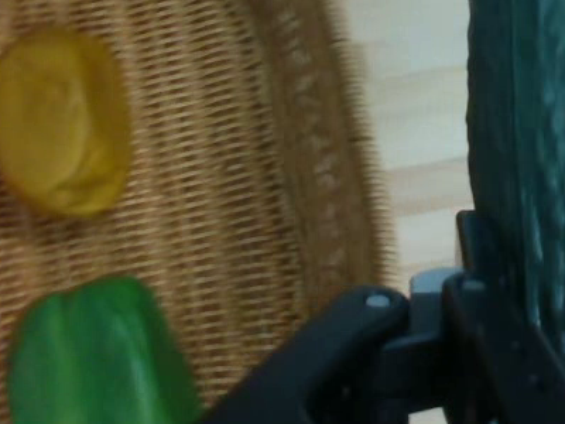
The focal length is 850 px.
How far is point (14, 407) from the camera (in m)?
0.33
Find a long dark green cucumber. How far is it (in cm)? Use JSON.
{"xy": [543, 47], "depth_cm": 15.7}
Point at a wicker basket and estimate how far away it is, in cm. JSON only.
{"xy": [253, 47], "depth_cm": 43.2}
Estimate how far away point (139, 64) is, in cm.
43.4
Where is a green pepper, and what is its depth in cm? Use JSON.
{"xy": [92, 366], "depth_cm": 33.3}
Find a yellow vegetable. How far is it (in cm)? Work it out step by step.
Position in the image: (60, 120)
Edges: (54, 28), (62, 215)
Size in the image = sqrt((62 - 54)^2 + (215 - 28)^2) = 187 px
True size ≈ 8.4 cm
Depth = focal length * true size / size in the image = 850 * 8.4 / 187 = 38.2 cm
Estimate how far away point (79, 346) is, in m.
0.34
